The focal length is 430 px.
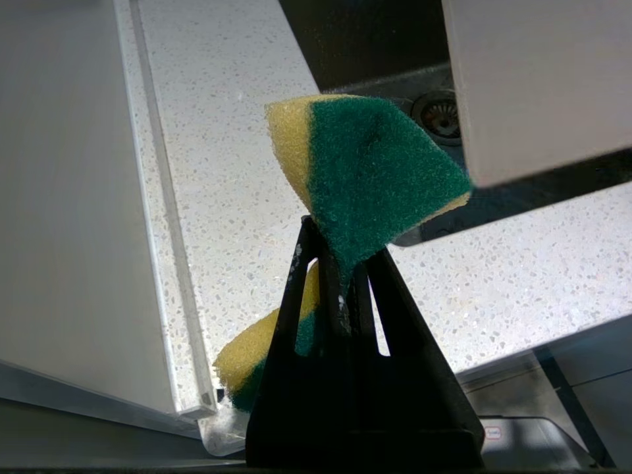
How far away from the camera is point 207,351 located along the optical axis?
0.295m

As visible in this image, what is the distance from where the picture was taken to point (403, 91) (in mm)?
733

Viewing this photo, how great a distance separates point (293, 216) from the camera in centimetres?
35.1

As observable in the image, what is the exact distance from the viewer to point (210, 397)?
0.910 feet

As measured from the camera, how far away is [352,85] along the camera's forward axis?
71.7cm

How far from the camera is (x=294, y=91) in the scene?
0.421 m
